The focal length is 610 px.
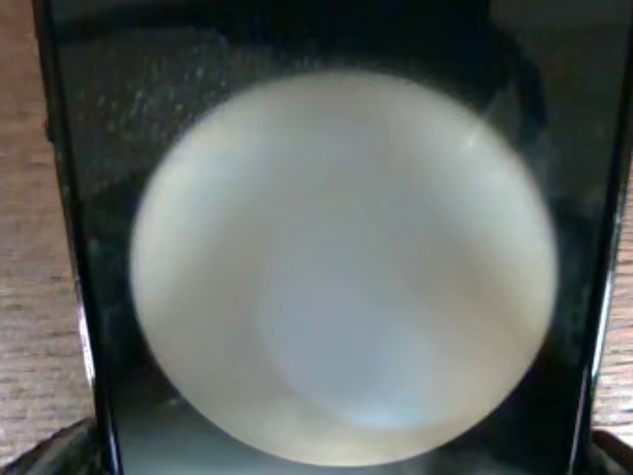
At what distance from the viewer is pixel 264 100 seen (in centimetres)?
7.4

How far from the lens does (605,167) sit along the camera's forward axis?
0.08 m

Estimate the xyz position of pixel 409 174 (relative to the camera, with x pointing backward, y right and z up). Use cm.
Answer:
(-7.5, 1.2, 0.8)

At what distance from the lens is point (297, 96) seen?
7.4 cm

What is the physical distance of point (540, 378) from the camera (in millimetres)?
86

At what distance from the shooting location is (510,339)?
83 mm

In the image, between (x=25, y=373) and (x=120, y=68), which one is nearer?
(x=120, y=68)

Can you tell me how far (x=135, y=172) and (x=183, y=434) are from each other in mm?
39

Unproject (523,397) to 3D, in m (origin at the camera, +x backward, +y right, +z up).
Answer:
(-0.086, 0.030, -0.023)

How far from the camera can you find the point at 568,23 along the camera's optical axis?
7.0 cm

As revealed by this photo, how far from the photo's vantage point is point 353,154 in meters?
0.07

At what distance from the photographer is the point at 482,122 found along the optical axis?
74 millimetres

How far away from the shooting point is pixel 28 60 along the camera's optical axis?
8.2cm

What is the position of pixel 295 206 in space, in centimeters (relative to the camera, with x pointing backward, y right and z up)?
(-7.7, -0.2, 0.4)

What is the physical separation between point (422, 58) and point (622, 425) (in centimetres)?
6.6

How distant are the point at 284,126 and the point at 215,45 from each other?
1.2 centimetres

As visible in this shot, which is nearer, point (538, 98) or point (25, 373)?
point (538, 98)

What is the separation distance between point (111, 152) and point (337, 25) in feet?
0.10

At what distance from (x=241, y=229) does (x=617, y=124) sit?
5.0 centimetres

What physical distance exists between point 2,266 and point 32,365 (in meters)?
0.02
